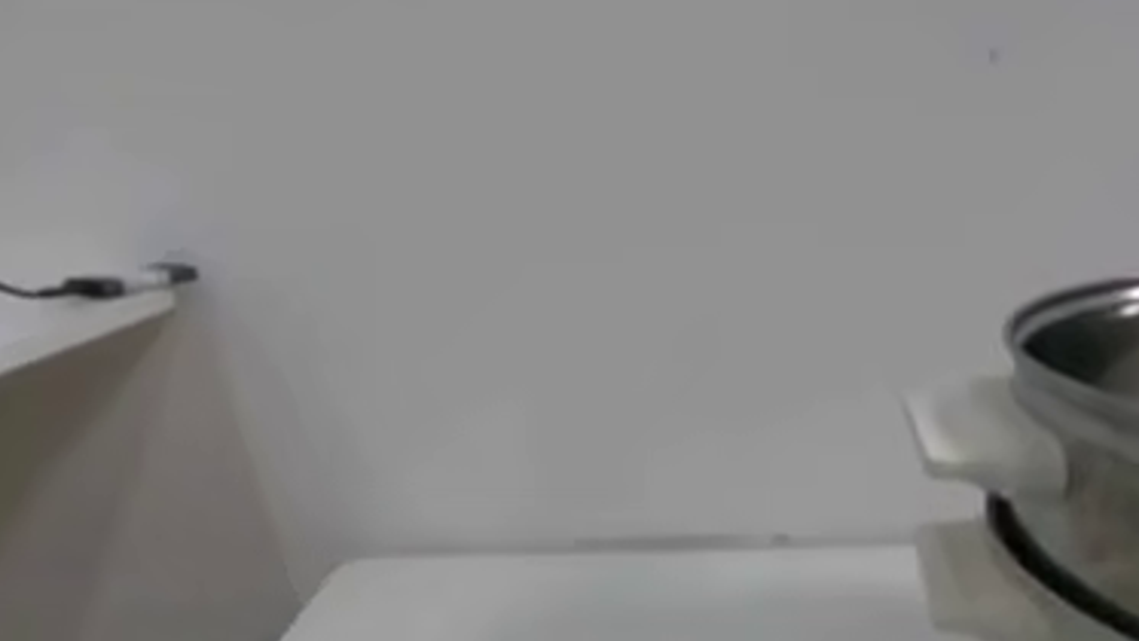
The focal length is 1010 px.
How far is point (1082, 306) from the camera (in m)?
0.432
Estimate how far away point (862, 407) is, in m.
0.683
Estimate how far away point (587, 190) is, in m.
0.654
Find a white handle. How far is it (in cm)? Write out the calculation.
Pixel: (984, 447)
Edges: (923, 456), (1042, 430)
Size in the image = sqrt((1042 - 923)^2 + (456 - 430)^2) = 122 px
Physical size ≈ 4.0 cm
Depth = focal length * physical size / size in the image = 1010 * 4.0 / 122 = 33.1 cm
